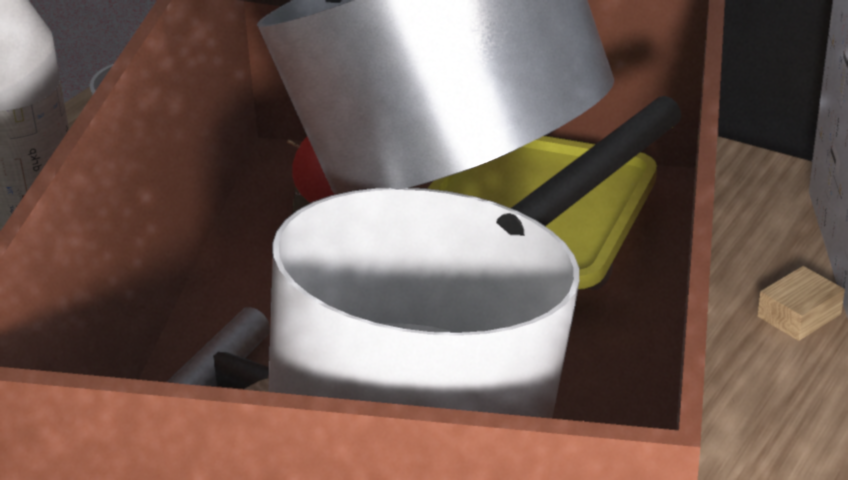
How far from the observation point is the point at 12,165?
1210mm

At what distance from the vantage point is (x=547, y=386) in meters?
0.889

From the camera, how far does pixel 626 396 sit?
1.128 metres

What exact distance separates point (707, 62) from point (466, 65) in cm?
20.9

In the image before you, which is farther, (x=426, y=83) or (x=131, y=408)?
(x=426, y=83)

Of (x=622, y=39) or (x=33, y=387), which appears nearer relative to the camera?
(x=33, y=387)

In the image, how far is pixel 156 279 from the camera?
3.873 feet

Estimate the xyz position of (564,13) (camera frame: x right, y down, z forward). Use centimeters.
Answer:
(8.4, -13.5, 96.9)

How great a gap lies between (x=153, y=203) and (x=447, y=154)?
295 mm

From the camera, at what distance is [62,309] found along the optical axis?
1005 millimetres

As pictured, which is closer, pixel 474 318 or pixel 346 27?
pixel 346 27

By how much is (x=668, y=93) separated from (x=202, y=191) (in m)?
0.386

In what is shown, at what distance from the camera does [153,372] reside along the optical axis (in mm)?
1164

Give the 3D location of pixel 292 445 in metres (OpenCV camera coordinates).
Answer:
(-0.065, 0.102, 0.811)

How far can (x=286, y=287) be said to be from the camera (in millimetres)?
864

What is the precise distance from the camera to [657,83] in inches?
52.21

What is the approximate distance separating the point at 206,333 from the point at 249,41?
11.49 inches
